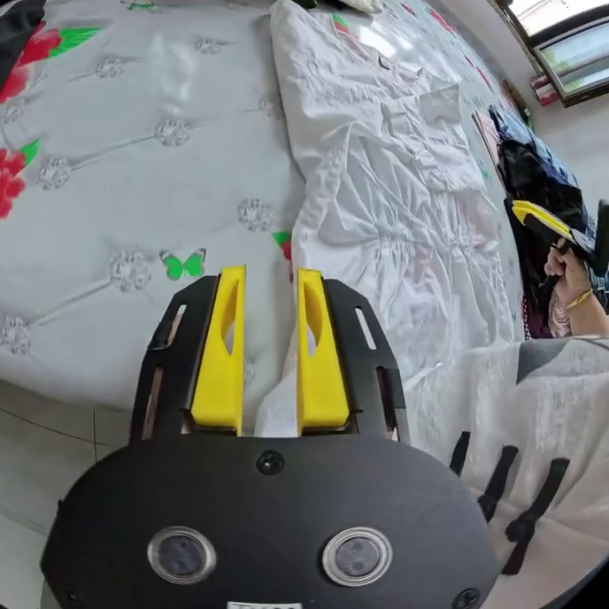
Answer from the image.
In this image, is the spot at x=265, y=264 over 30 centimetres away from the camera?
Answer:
Nope.
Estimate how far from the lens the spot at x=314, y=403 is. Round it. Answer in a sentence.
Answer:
In this image, the depth of the spot at x=314, y=403 is roughly 7 centimetres.
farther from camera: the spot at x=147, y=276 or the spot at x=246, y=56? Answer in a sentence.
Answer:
Between the spot at x=147, y=276 and the spot at x=246, y=56, the greater distance from the camera belongs to the spot at x=246, y=56.
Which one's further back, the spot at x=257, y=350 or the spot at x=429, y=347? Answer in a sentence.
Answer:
For the spot at x=257, y=350 versus the spot at x=429, y=347, the deeper object is the spot at x=429, y=347.
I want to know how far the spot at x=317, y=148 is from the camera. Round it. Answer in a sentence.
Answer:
In camera coordinates, the spot at x=317, y=148 has a depth of 24 centimetres.
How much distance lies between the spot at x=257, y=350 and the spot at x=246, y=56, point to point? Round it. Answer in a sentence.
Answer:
The real-world distance between the spot at x=257, y=350 and the spot at x=246, y=56 is approximately 36 centimetres.
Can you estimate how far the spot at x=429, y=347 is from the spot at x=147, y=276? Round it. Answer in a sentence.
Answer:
The vector from the spot at x=147, y=276 to the spot at x=429, y=347 has a length of 37 centimetres.
